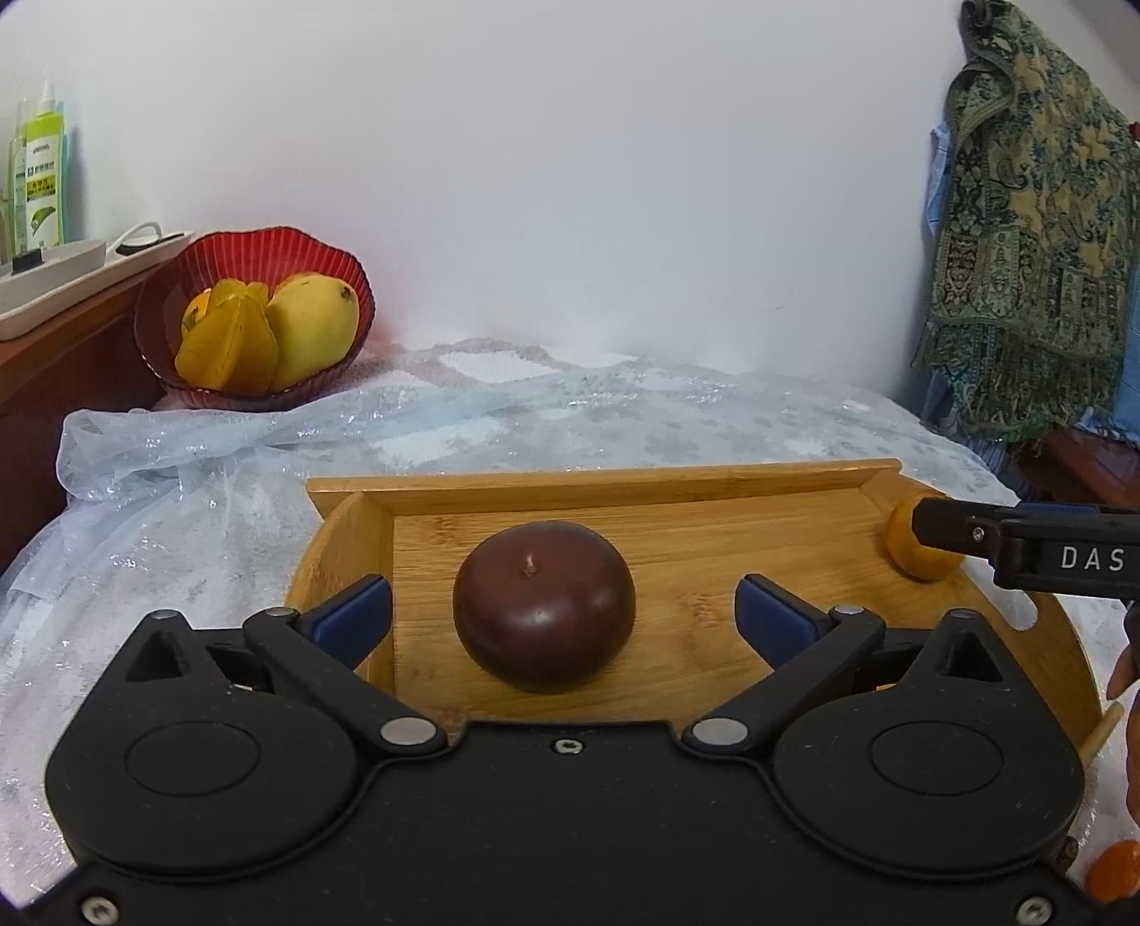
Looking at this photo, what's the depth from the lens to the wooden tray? 297 millimeters
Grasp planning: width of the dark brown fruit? 64 millimeters
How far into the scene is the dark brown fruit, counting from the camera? 166 millimeters
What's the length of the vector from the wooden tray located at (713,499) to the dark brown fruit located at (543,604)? 162 millimeters
